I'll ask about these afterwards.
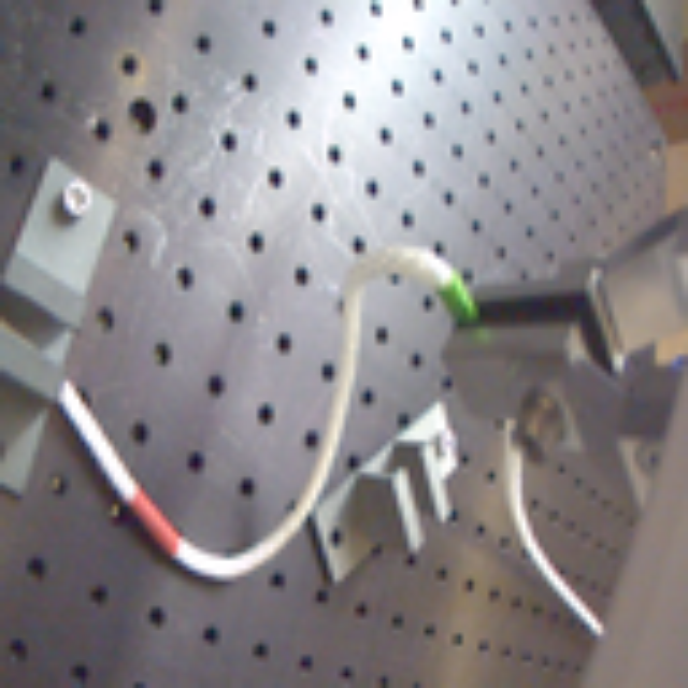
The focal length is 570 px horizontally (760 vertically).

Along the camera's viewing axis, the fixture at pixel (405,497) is twenty-four centimetres out.
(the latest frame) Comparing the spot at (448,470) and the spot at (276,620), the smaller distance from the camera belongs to the spot at (276,620).
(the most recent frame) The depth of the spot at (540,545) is thirty-five centimetres.
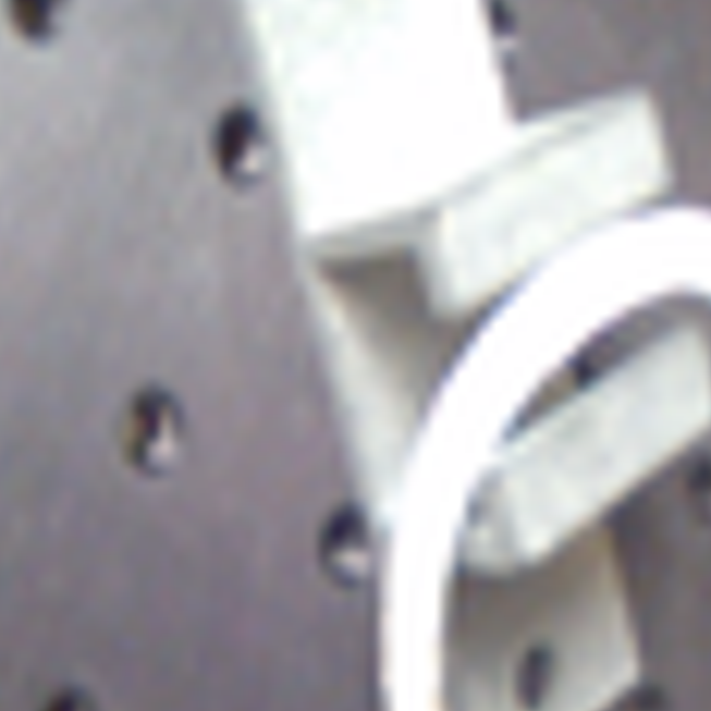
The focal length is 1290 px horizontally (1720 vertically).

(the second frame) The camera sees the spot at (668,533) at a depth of seventeen centimetres.
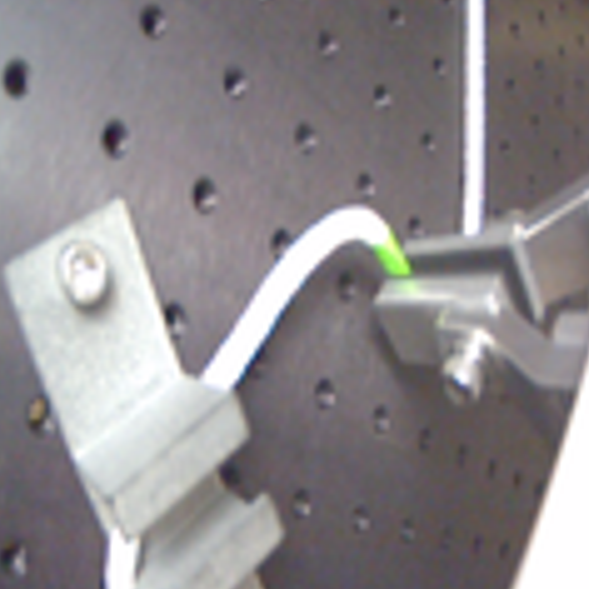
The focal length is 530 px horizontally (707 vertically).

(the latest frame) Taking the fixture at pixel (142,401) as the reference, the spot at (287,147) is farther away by three centimetres.
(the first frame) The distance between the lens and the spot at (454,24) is thirty-two centimetres.
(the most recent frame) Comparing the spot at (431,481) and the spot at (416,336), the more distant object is the spot at (431,481).
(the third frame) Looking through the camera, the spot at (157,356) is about twelve centimetres away.
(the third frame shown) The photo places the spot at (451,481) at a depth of nineteen centimetres.
